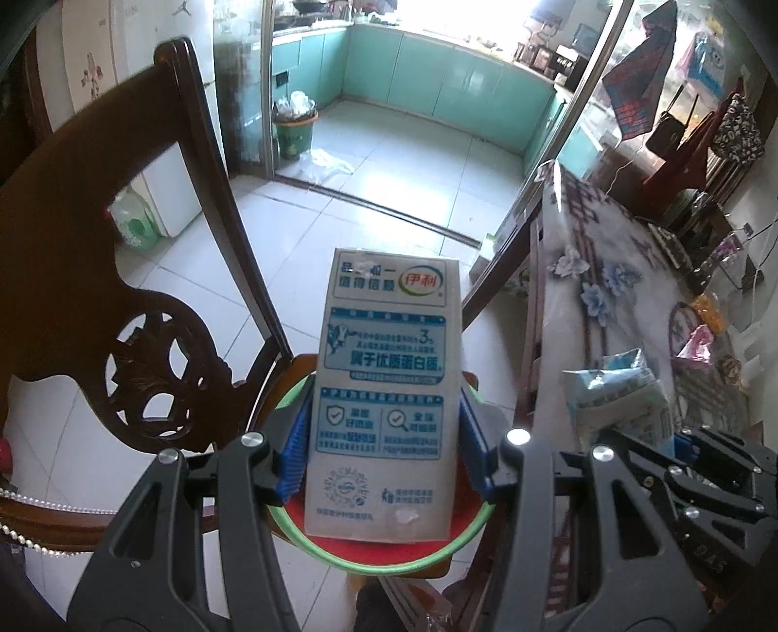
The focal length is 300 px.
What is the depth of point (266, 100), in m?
1.06
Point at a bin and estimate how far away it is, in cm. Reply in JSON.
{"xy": [380, 559], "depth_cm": 22.1}
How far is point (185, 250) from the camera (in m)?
1.12
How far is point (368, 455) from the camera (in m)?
0.09
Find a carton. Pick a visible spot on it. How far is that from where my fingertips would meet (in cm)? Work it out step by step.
Where the fingertips would meet: pixel (386, 382), depth ≈ 13.1 cm
Carton: pixel (383, 394), depth ≈ 9.7 cm
Forward = object depth - fingertip depth = 9.7 - 13.1 = -3.4 cm
Right of the fingertips ≈ -0.1 cm
Down from the fingertips ≈ -0.5 cm
Total distance = √(forward² + right² + down²) = √((-3.4)² + (-0.1)² + (-0.5)²) = 3.4 cm
